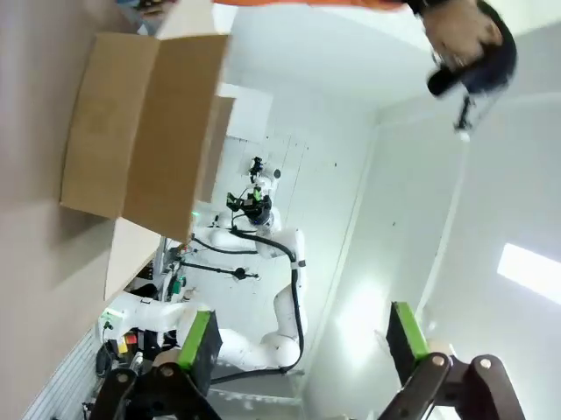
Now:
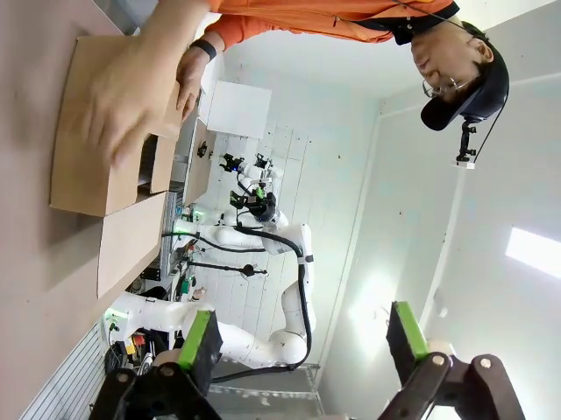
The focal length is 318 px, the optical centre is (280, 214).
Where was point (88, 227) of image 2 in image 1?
[94, 226]
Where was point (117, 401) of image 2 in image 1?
on the gripper
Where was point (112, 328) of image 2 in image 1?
[106, 326]
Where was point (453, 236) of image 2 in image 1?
[445, 250]
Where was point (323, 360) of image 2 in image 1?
[307, 367]
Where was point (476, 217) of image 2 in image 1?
[469, 232]
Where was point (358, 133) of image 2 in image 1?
[355, 142]
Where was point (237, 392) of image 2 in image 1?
[221, 394]
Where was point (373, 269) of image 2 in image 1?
[364, 278]
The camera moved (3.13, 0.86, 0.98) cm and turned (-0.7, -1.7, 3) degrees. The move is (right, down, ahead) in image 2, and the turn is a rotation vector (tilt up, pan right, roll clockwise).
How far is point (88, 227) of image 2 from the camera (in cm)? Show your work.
Match in image 1: (94, 226)
Lens distortion: too large to triangulate
Estimated depth ~ 52.0 cm
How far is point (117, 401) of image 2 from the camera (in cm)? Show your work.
Match in image 1: it moves with the camera, so can't triangulate
Estimated depth ~ 7.5 cm
